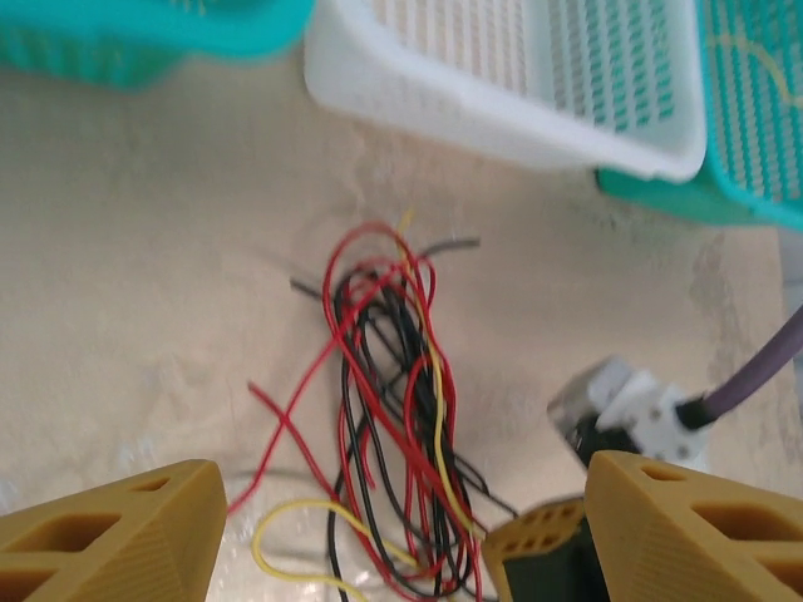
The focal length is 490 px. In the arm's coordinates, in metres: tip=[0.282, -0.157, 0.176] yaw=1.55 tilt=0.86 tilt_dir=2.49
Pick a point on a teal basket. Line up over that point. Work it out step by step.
Teal basket: at (132, 30)
Going straight down, the gripper lands at: (203, 429)
Offset right in the image ≈ -0.052 m
Offset up in the image ≈ 0.109 m
Image right, in the arm's axes = (cos(yaw), sin(yaw)) = (cos(1.55), sin(1.55)) = (0.021, 1.000)
Image up, in the arm's axes = (-sin(yaw), cos(yaw)) = (-1.000, 0.021)
Move = offset right × image right + offset up × image up = -0.052 × (0.021, 1.000) + 0.109 × (-1.000, 0.021) = (-0.110, -0.050) m
Target = tip + move = (0.282, -0.157) + (-0.110, -0.050) = (0.172, -0.207) m
Length of the move = √((-0.110)² + (-0.050)²) = 0.121 m
Lined up before moving (within 0.02 m)? 0.121 ≥ 0.02, so no
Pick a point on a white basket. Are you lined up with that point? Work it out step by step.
White basket: at (540, 84)
Going straight down, the gripper lands at: (203, 429)
Offset right in the image ≈ 0.220 m
Offset up in the image ≈ 0.253 m
Image right, in the arm's axes = (cos(yaw), sin(yaw)) = (cos(1.55), sin(1.55)) = (0.021, 1.000)
Image up, in the arm's axes = (-sin(yaw), cos(yaw)) = (-1.000, 0.021)
Move = offset right × image right + offset up × image up = 0.220 × (0.021, 1.000) + 0.253 × (-1.000, 0.021) = (-0.248, 0.225) m
Target = tip + move = (0.282, -0.157) + (-0.248, 0.225) = (0.034, 0.068) m
Length of the move = √((-0.248)² + 0.225²) = 0.335 m
Lined up (within 0.02 m)? 0.335 ≥ 0.02, so no
